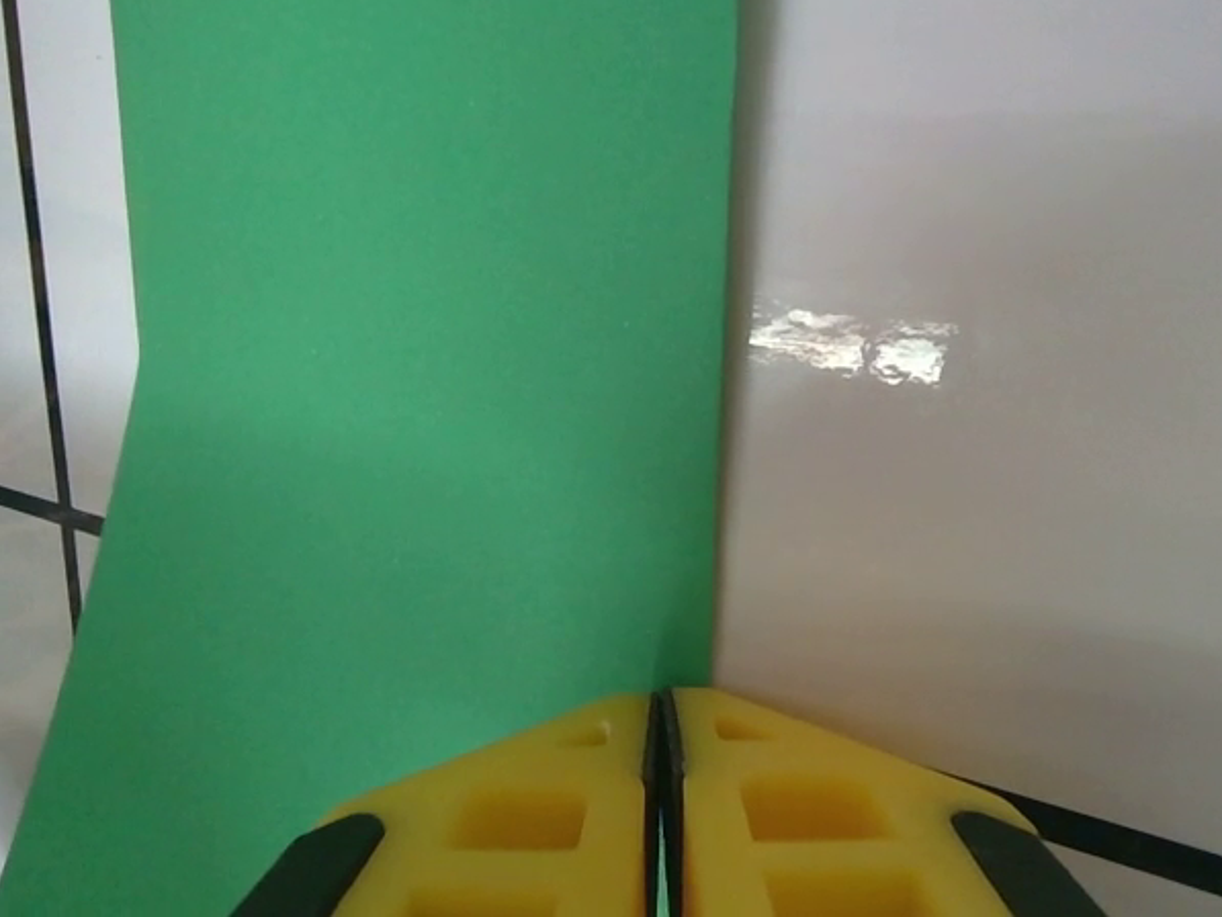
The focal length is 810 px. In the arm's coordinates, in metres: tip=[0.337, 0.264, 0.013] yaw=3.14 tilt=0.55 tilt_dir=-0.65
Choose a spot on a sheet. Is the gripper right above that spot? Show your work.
Sheet: pixel (422, 344)
Where the gripper would land: (669, 727)
Gap right in the picture ≈ -0.031 m
Gap up in the picture ≈ 0.045 m
Picture right, in the arm's axes = (cos(yaw), sin(yaw)) = (cos(3.14), sin(3.14)) = (-1.000, 0.002)
Picture up, in the arm's axes = (-sin(yaw), cos(yaw)) = (-0.002, -1.000)
Move = gap right × picture right + gap up × picture up = -0.031 × (-1.000, 0.002) + 0.045 × (-0.002, -1.000) = (0.031, -0.045) m
Target = tip + move = (0.337, 0.264) + (0.031, -0.045) = (0.368, 0.219) m
Distance to move = √(0.031² + (-0.045)²) = 0.055 m
Lined up (within 0.02 m)? 0.055 ≥ 0.02, so no
